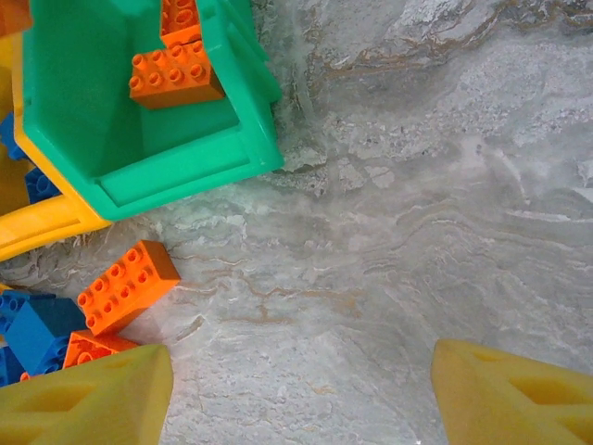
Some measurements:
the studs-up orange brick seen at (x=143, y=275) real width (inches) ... 1.3
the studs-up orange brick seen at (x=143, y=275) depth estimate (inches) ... 8.8
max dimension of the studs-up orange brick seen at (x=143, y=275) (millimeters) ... 66
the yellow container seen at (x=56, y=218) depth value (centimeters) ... 22.9
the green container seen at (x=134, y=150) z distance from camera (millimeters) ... 248
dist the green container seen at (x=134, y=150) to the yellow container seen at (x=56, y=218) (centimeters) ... 6.5
